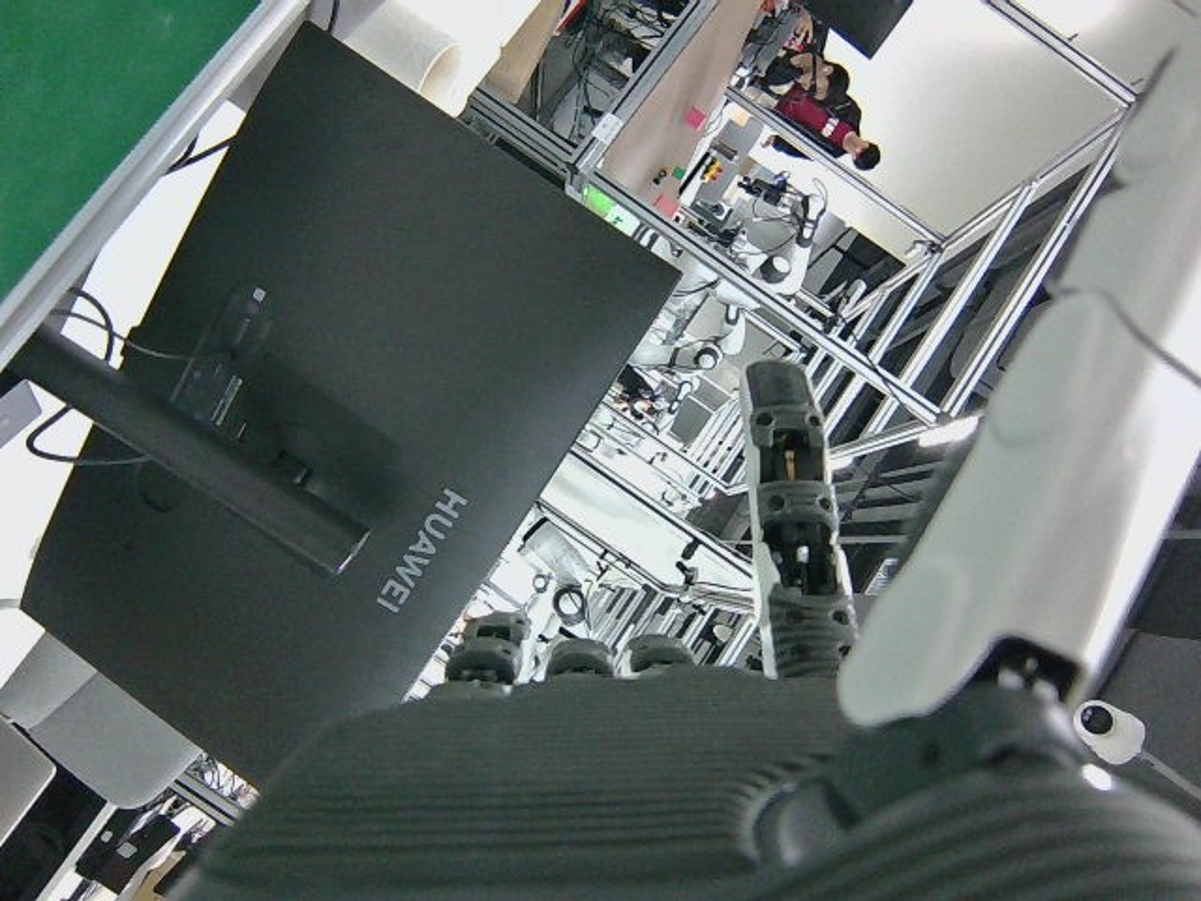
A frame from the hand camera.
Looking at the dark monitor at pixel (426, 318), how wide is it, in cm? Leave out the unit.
31

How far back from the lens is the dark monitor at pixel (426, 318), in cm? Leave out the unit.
60

